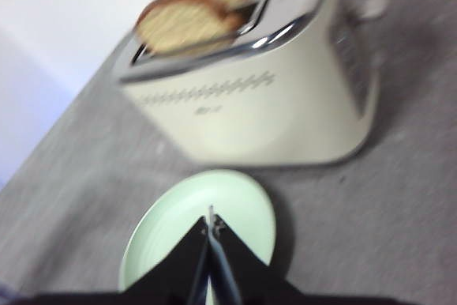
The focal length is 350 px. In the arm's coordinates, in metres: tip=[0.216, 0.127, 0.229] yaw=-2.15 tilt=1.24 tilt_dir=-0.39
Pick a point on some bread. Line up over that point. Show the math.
Bread: at (175, 22)
Where the gripper would land: below the image
Error right in the image ≈ -0.041 m
Error up in the image ≈ 0.243 m
Image right, in the arm's axes = (cos(yaw), sin(yaw)) = (cos(-2.15), sin(-2.15)) = (-0.547, -0.837)
Image up, in the arm's axes = (-sin(yaw), cos(yaw)) = (0.837, -0.547)
Move = error right × image right + error up × image up = -0.041 × (-0.547, -0.837) + 0.243 × (0.837, -0.547) = (0.226, -0.099) m
Goal = tip + move = (0.216, 0.127) + (0.226, -0.099) = (0.442, 0.028) m
Distance to move = √(0.226² + (-0.099)²) = 0.247 m
Lined up to begin with (within 0.02 m)? 0.247 ≥ 0.02, so no
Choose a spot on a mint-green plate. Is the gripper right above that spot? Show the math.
Mint-green plate: at (238, 198)
Where the gripper would land: below the image
Error right in the image ≈ -0.073 m
Error up in the image ≈ 0.195 m
Image right, in the arm's axes = (cos(yaw), sin(yaw)) = (cos(-2.15), sin(-2.15)) = (-0.547, -0.837)
Image up, in the arm's axes = (-sin(yaw), cos(yaw)) = (0.837, -0.547)
Move = error right × image right + error up × image up = -0.073 × (-0.547, -0.837) + 0.195 × (0.837, -0.547) = (0.203, -0.046) m
Goal = tip + move = (0.216, 0.127) + (0.203, -0.046) = (0.419, 0.081) m
Distance to move = √(0.203² + (-0.046)²) = 0.208 m
Lined up (within 0.02 m)? 0.208 ≥ 0.02, so no
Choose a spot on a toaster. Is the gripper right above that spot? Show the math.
Toaster: at (286, 96)
Where the gripper would land: below the image
Error right in the image ≈ 0.027 m
Error up in the image ≈ 0.186 m
Image right, in the arm's axes = (cos(yaw), sin(yaw)) = (cos(-2.15), sin(-2.15)) = (-0.547, -0.837)
Image up, in the arm's axes = (-sin(yaw), cos(yaw)) = (0.837, -0.547)
Move = error right × image right + error up × image up = 0.027 × (-0.547, -0.837) + 0.186 × (0.837, -0.547) = (0.141, -0.124) m
Goal = tip + move = (0.216, 0.127) + (0.141, -0.124) = (0.357, 0.003) m
Distance to move = √(0.141² + (-0.124)²) = 0.188 m
Lined up (within 0.02 m)? 0.188 ≥ 0.02, so no
